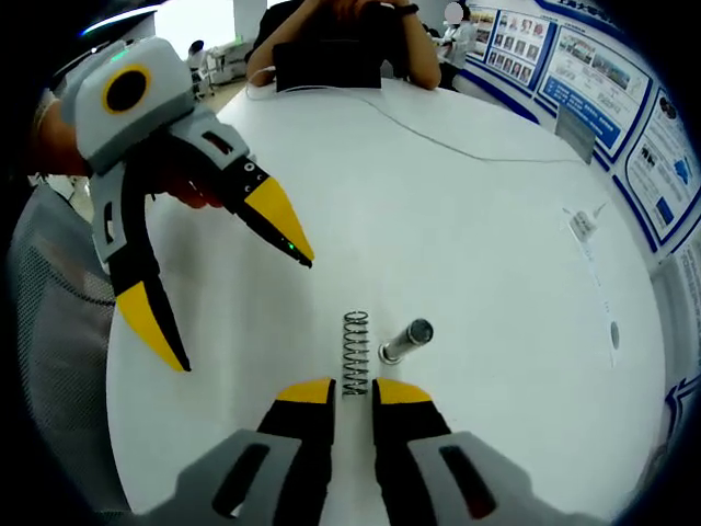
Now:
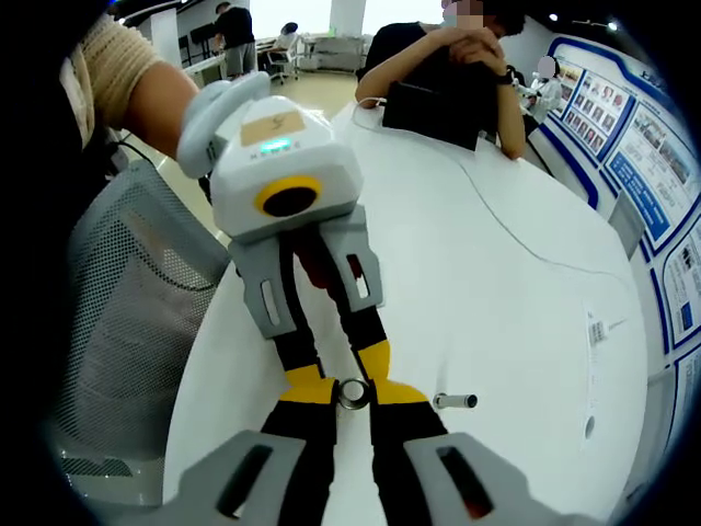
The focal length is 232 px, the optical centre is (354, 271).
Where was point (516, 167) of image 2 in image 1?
[433, 93]
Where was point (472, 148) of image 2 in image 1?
[378, 86]
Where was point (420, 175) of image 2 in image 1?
[318, 117]
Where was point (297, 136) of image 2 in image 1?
moved
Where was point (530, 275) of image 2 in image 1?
[476, 176]
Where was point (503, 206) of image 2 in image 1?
[423, 122]
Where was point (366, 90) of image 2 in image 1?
[255, 67]
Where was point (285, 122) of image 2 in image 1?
moved
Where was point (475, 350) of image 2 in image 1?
[428, 269]
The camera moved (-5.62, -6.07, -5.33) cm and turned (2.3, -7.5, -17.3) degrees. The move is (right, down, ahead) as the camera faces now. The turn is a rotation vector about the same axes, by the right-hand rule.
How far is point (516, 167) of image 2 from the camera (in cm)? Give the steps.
Match in image 1: (433, 93)
Lens distortion: too large to triangulate
Depth by eye ≈ 45.0 cm
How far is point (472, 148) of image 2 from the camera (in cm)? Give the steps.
Match in image 1: (378, 86)
Lens distortion: too large to triangulate
Depth by eye ≈ 43.5 cm
